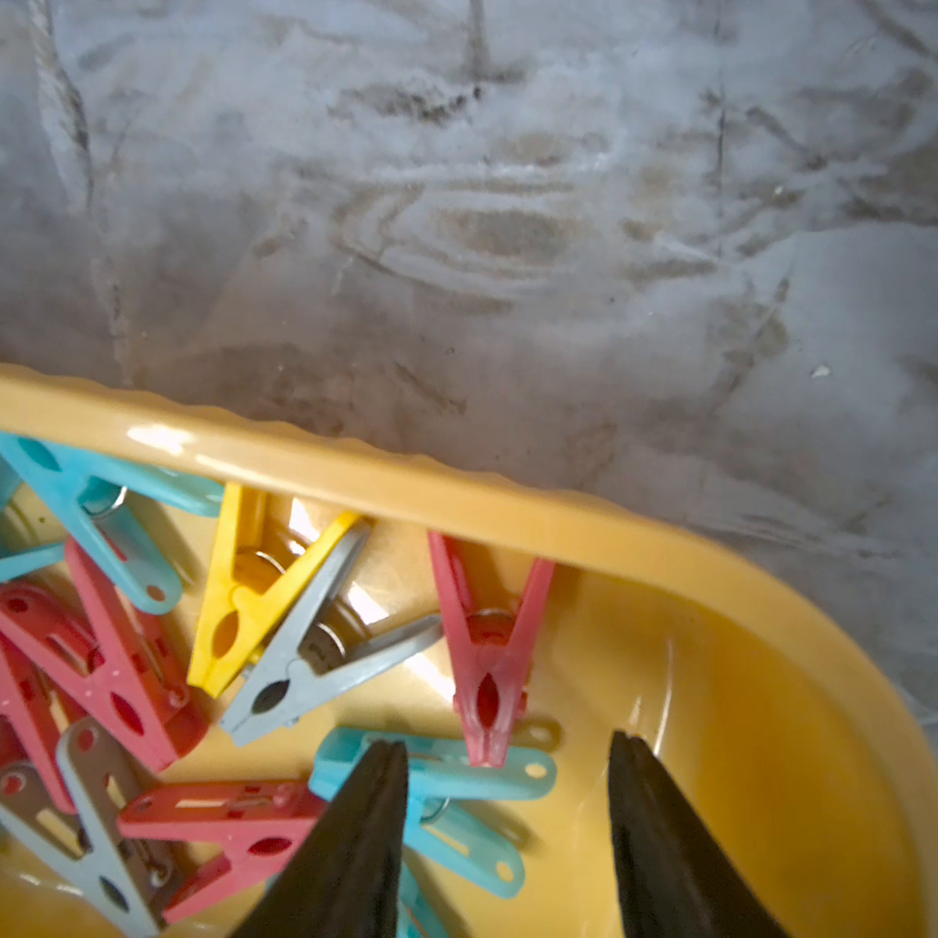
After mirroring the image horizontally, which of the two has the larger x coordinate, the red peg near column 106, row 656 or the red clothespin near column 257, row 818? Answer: The red peg.
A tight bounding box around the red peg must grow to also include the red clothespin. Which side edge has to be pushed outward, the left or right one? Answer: Right.
